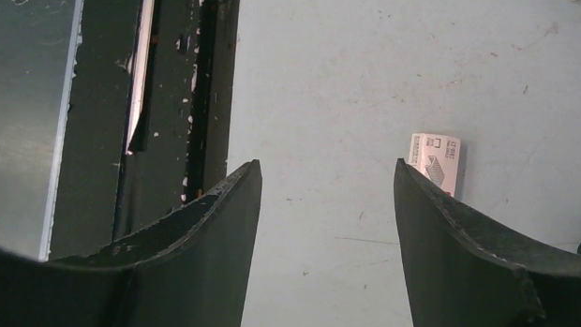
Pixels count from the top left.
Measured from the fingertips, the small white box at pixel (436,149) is 0.174 m away.
